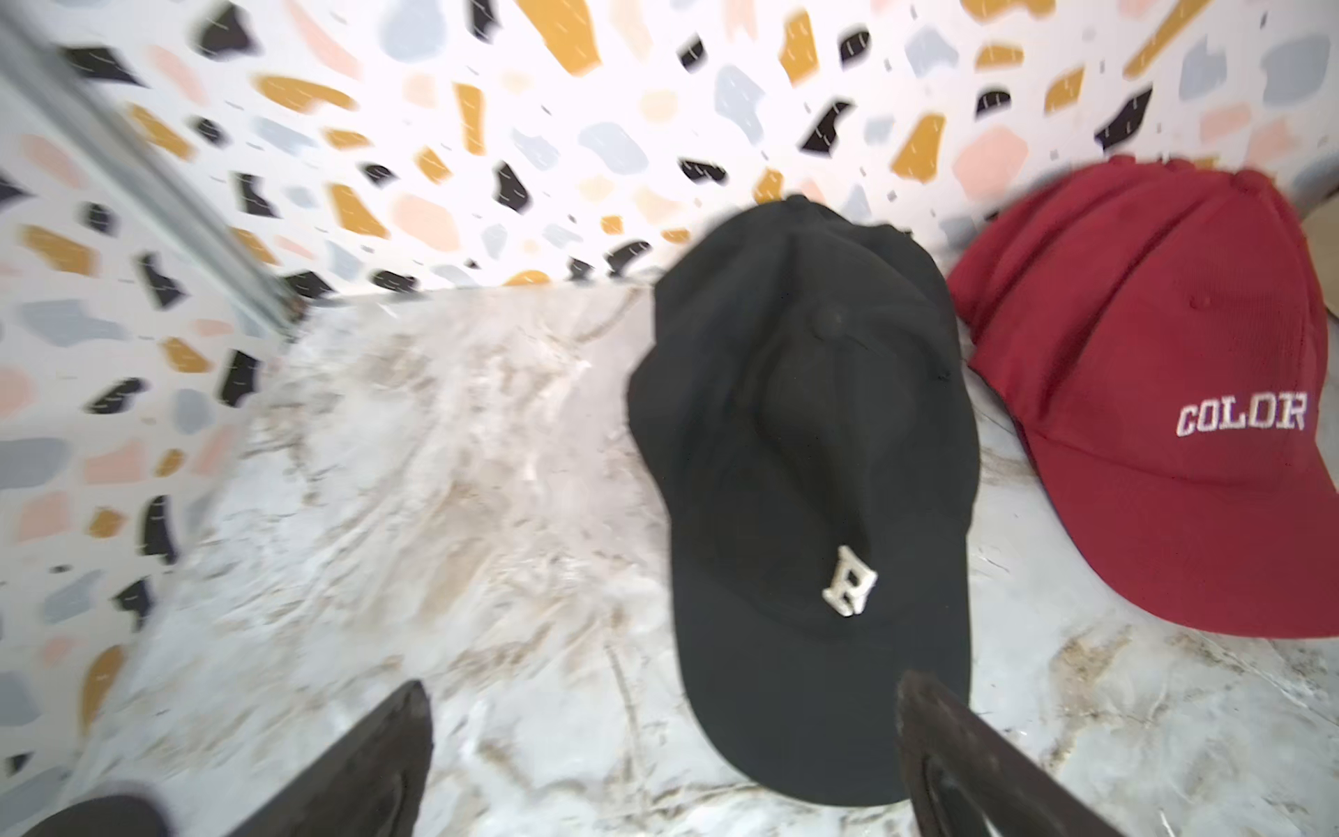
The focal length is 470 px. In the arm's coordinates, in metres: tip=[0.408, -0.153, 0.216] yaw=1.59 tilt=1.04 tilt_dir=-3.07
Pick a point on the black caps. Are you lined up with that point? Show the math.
Black caps: pixel (797, 436)
Going straight down, the gripper lands at: (692, 736)
Gap right in the image ≈ 0.060 m
Gap up in the image ≈ 0.114 m
Image right, in the arm's axes = (cos(yaw), sin(yaw)) = (cos(1.59), sin(1.59)) = (-0.019, 1.000)
Image up, in the arm's axes = (-sin(yaw), cos(yaw)) = (-1.000, -0.019)
Move = gap right * image right + gap up * image up = 0.060 * (-0.019, 1.000) + 0.114 * (-1.000, -0.019) = (-0.115, 0.058) m
New position = tip + move = (0.408, -0.153) + (-0.115, 0.058) = (0.293, -0.095) m
Distance to move = sqrt((-0.115)^2 + 0.058^2) = 0.129 m
Lined up (within 0.02 m)? 0.129 >= 0.02, so no
